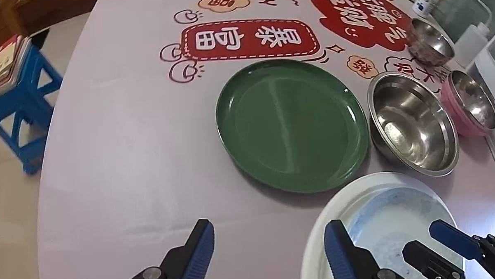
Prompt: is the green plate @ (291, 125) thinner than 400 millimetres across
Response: yes

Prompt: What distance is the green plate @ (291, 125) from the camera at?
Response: 284 millimetres

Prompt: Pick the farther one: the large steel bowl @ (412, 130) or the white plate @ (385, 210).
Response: the large steel bowl

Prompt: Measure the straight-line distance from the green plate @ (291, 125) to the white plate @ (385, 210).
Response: 142 millimetres

